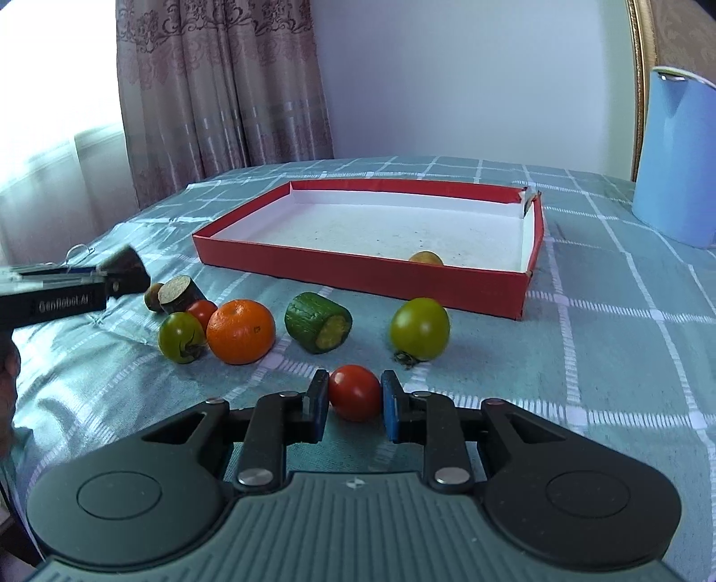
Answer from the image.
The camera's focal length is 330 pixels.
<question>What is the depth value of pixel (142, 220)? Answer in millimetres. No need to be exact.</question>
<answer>550</answer>
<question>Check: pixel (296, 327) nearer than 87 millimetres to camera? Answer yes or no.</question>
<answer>no</answer>
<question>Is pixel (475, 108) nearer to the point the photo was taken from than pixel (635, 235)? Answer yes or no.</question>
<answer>no</answer>
